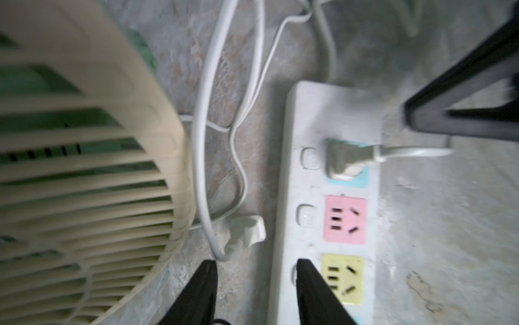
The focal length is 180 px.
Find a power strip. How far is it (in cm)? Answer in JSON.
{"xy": [327, 210], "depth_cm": 14.2}
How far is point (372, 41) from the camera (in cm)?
18.3
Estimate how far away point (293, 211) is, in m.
0.141
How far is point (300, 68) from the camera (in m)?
0.176
